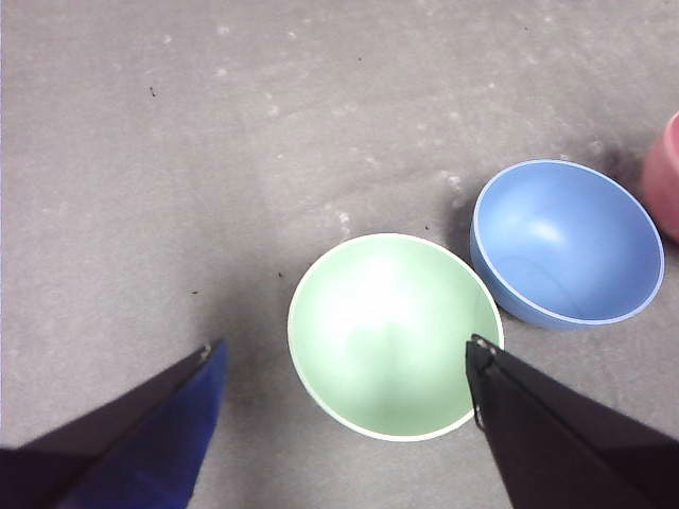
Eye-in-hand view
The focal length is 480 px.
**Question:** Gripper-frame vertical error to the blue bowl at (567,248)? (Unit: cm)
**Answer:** You'd move 7.6 cm down.

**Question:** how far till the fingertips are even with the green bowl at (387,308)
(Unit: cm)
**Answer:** About 24.8 cm.

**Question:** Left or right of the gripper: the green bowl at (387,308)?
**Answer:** Confirmed: right.

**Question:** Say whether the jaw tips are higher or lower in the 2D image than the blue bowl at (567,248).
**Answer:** In the 2D image, the jaw tips appear lower than the blue bowl at (567,248).

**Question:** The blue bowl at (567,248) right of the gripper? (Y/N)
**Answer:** Y

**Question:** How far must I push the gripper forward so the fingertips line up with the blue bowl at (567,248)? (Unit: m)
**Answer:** Roughly 0.297 m ahead of the tips.

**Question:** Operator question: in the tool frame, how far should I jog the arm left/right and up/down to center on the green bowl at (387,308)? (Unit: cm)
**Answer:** It's 3.4 cm right and 11.2 cm down.

